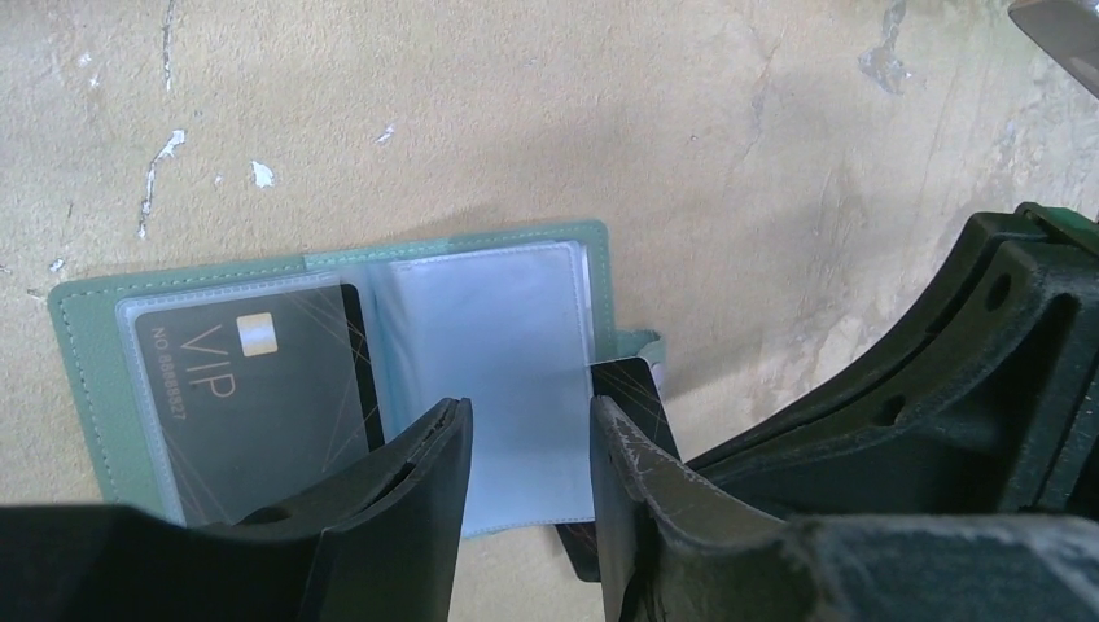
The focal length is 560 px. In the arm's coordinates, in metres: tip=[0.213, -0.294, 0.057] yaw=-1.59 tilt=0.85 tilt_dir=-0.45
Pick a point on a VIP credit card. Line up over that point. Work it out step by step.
VIP credit card: at (253, 359)
Going straight down, the gripper lands at: (486, 386)
Error right in the picture ~ -0.065 m
Error up in the picture ~ 0.014 m
Picture right, in the arm's axes = (cos(yaw), sin(yaw)) = (cos(-1.59), sin(-1.59)) = (-0.019, -1.000)
Picture up, in the arm's axes = (-sin(yaw), cos(yaw)) = (1.000, -0.019)
Move = error right * picture right + error up * picture up = -0.065 * (-0.019, -1.000) + 0.014 * (1.000, -0.019) = (0.015, 0.065) m
New position = tip + move = (0.213, -0.294) + (0.015, 0.065) = (0.228, -0.229) m
Length of the move = sqrt(0.015**2 + 0.065**2) = 0.067 m
Lined up already (within 0.02 m)? 0.067 >= 0.02, so no
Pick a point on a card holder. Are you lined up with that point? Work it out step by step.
Card holder: at (86, 301)
Going straight down, the gripper lands at: (486, 386)
Error right in the picture ~ -0.103 m
Error up in the picture ~ 0.029 m
Picture right, in the arm's axes = (cos(yaw), sin(yaw)) = (cos(-1.59), sin(-1.59)) = (-0.019, -1.000)
Picture up, in the arm's axes = (-sin(yaw), cos(yaw)) = (1.000, -0.019)
Move = error right * picture right + error up * picture up = -0.103 * (-0.019, -1.000) + 0.029 * (1.000, -0.019) = (0.031, 0.102) m
New position = tip + move = (0.213, -0.294) + (0.031, 0.102) = (0.244, -0.192) m
Length of the move = sqrt(0.031**2 + 0.102**2) = 0.107 m
Lined up (within 0.02 m)? 0.107 >= 0.02, so no
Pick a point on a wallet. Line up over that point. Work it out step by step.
Wallet: at (329, 340)
Going straight down, the gripper lands at: (486, 386)
Error right in the picture ~ -0.046 m
Error up in the picture ~ 0.017 m
Picture right, in the arm's axes = (cos(yaw), sin(yaw)) = (cos(-1.59), sin(-1.59)) = (-0.019, -1.000)
Picture up, in the arm's axes = (-sin(yaw), cos(yaw)) = (1.000, -0.019)
Move = error right * picture right + error up * picture up = -0.046 * (-0.019, -1.000) + 0.017 * (1.000, -0.019) = (0.018, 0.046) m
New position = tip + move = (0.213, -0.294) + (0.018, 0.046) = (0.231, -0.248) m
Length of the move = sqrt(0.018**2 + 0.046**2) = 0.049 m
Lined up already (within 0.02 m)? 0.049 >= 0.02, so no
